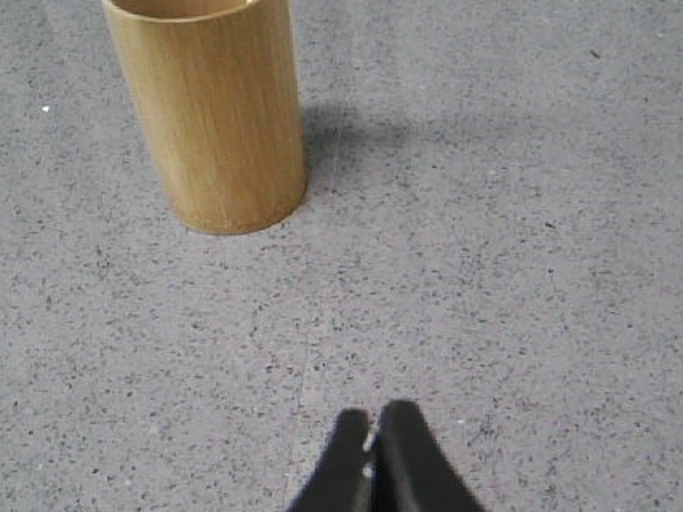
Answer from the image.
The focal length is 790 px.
(1) Depth reading at pixel <141, 213>? Report lengths in millimeters. Number only.
Solution: 443
(2) Give me the range from the camera to pixel <402, 111>. Report lengths in millimeters. Number only.
Solution: 500
(3) What's the straight distance from pixel <531, 71> over to pixel <141, 213>? Report lengths in millimeters. Number only.
Solution: 271
(4) Find the depth of pixel <539, 132>. Report lengths in millimeters. Number only.
Solution: 478
(5) Would pixel <507, 250> be farther from the viewpoint than pixel <531, 71>?
Solution: Nope
(6) In this image, which is closer: pixel <151, 84> or pixel <117, 124>?
Solution: pixel <151, 84>
